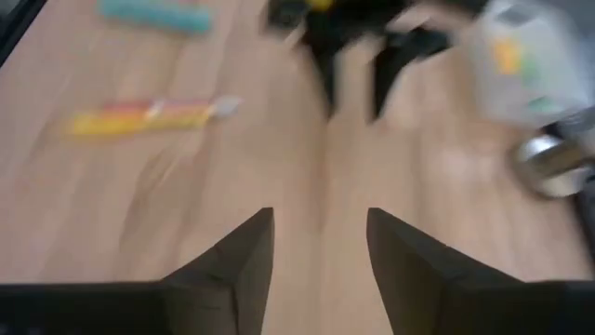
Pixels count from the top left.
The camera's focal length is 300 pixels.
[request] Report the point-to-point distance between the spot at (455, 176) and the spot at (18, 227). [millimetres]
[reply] 460 mm
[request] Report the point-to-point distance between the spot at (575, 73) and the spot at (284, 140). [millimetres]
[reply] 459 mm
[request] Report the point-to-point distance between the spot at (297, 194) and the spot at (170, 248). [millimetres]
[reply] 132 mm
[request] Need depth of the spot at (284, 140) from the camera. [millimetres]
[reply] 343 mm
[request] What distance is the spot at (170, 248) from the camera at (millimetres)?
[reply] 264 mm
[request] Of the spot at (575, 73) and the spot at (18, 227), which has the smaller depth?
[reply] the spot at (18, 227)
